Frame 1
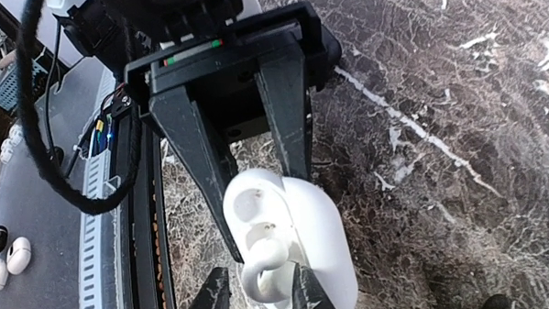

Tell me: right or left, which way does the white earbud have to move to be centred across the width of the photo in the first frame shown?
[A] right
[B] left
A
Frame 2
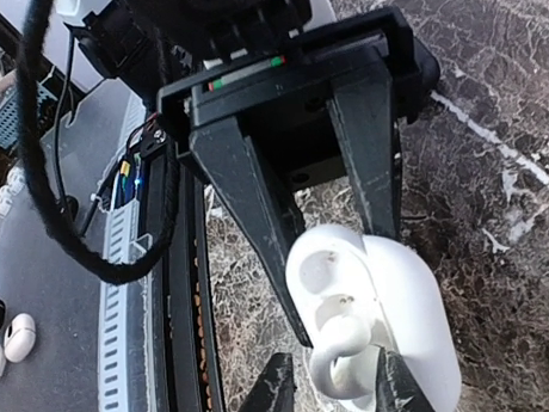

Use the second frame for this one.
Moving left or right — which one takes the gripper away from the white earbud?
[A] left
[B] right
B
